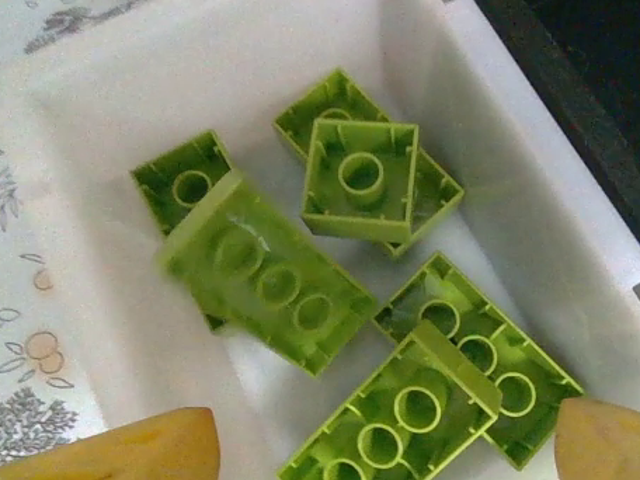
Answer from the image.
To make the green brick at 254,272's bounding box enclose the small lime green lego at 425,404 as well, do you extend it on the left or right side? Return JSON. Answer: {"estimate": "right"}
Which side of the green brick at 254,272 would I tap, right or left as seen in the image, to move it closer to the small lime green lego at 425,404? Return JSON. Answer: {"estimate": "left"}
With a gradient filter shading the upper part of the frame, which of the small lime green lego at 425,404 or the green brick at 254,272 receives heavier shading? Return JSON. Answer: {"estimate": "the green brick"}
